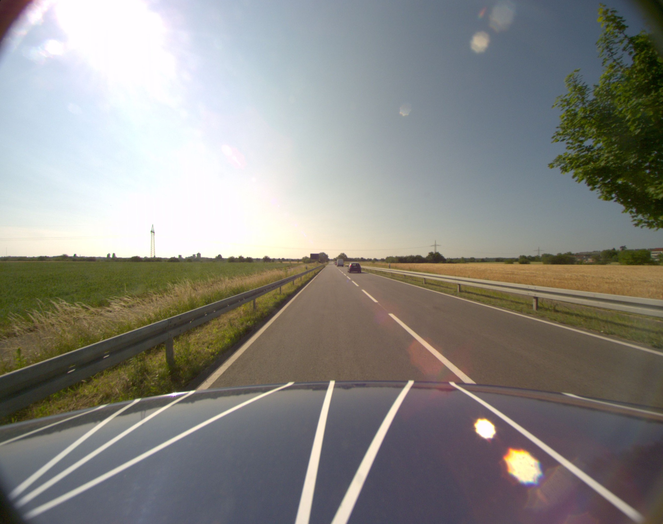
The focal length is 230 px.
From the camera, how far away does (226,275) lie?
27.2 metres

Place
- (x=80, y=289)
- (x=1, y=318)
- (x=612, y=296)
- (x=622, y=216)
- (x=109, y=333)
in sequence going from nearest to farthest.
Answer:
(x=109, y=333), (x=622, y=216), (x=1, y=318), (x=612, y=296), (x=80, y=289)

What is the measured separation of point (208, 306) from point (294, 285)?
9083 mm

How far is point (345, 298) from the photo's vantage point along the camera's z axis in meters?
10.7

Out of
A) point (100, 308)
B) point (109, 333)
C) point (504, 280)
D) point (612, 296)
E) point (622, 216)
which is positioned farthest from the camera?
point (504, 280)

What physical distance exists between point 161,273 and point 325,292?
26595 millimetres

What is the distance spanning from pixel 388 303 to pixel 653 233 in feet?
26.9

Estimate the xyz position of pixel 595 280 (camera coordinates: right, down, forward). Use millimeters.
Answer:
(20708, 1241, 18350)

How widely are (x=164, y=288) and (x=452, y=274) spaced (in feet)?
95.2

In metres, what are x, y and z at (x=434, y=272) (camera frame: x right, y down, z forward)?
(13.56, 1.04, 31.01)

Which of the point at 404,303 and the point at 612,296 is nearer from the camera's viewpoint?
the point at 404,303

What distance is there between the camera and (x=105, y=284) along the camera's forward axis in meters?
17.3

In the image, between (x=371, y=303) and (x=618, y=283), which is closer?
(x=371, y=303)

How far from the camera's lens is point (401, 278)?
68.2 ft

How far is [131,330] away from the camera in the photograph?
16.9 ft

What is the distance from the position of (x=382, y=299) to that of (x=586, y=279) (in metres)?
21.1

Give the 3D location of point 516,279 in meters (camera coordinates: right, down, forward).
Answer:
(16.00, 1.31, 20.33)

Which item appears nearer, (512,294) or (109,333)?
(109,333)

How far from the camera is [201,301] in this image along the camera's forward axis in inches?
316

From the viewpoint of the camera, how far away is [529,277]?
71.6 ft

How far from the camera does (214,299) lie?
9.03 metres

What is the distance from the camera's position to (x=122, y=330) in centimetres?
454

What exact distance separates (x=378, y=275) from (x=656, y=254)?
10520cm
